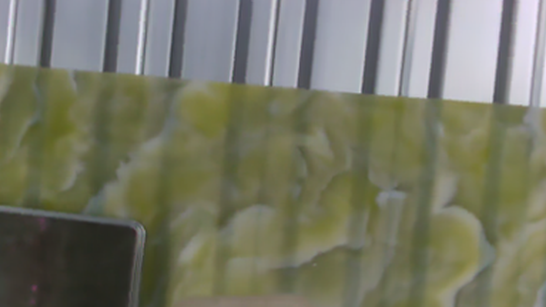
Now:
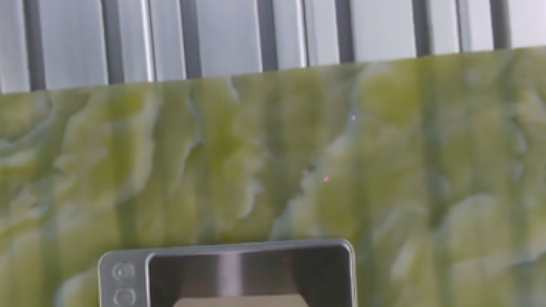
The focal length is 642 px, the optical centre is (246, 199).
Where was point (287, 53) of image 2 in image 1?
[125, 60]
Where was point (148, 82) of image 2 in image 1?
[4, 63]
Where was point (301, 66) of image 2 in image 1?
[135, 73]
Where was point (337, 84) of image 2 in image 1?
[161, 93]
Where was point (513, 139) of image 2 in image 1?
[299, 164]
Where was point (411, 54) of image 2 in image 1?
[227, 80]
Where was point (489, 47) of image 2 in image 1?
[293, 85]
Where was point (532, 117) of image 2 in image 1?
[316, 150]
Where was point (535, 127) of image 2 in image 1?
[318, 158]
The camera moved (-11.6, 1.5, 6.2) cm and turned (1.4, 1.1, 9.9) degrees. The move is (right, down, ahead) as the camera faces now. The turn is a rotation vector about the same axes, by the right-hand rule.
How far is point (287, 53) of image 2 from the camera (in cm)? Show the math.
Same point in image 1: (125, 60)
Lens distortion: small
Without the rotation = (125, 60) rotated by (-1.4, -1.1, -9.9) degrees = (92, 100)
Shift in x = 92 - 287 = -195 px
Pixels from centre = 92 - 246 = -154 px
Depth = (focal length × move right - pixels from centre × move ahead) / shift = (642 × (-11.6) - (-154) × 6.2) / (-195) = (-7447.2 - (-954.8)) / (-195) = -6492.4 / (-195) = 33.3 cm
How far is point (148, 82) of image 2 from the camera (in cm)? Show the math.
Same point in image 1: (4, 63)
Lens distortion: small
Without the rotation = (4, 63) rotated by (-1.4, -1.1, -9.9) degrees = (-28, 123)
Shift in x = -28 - 148 = -176 px
Pixels from centre = -28 - 246 = -274 px
Depth = (focal length × move right - pixels from centre × move ahead) / shift = (642 × (-11.6) - (-274) × 6.2) / (-176) = (-7447.2 - (-1698.8)) / (-176) = -5748.4 / (-176) = 32.7 cm
